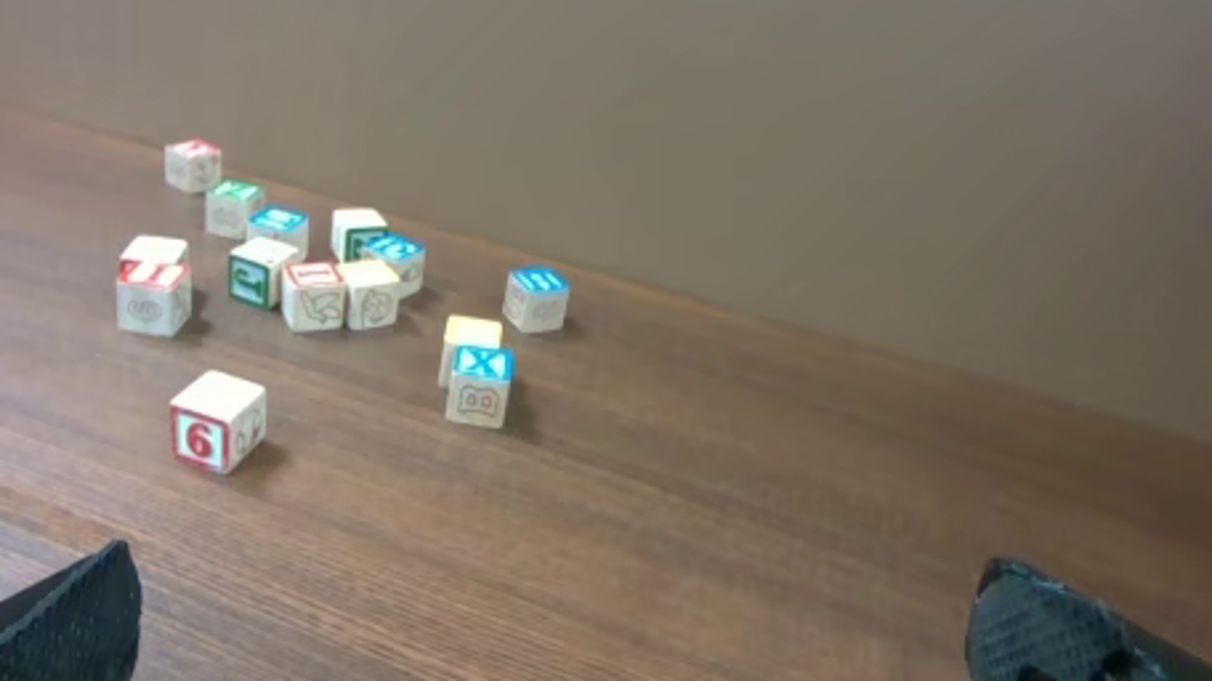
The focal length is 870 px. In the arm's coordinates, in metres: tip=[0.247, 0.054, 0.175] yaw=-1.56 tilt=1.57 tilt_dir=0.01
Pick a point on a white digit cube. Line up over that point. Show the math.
White digit cube: pixel (485, 365)
Where the gripper would land: below the picture
Error right in the picture: about -0.010 m
Error up in the picture: about 0.312 m
Picture right, in the arm's axes = (cos(yaw), sin(yaw)) = (cos(-1.56), sin(-1.56)) = (0.011, -1.000)
Picture up, in the arm's axes = (-sin(yaw), cos(yaw)) = (1.000, 0.011)
Move = error right * picture right + error up * picture up = -0.010 * (0.011, -1.000) + 0.312 * (1.000, 0.011) = (0.312, 0.013) m
Goal = tip + move = (0.247, 0.054) + (0.312, 0.013) = (0.559, 0.067) m
Distance to move = sqrt(0.312^2 + 0.013^2) = 0.312 m
Lined up to begin with (within 0.02 m)? 0.312 >= 0.02, so no
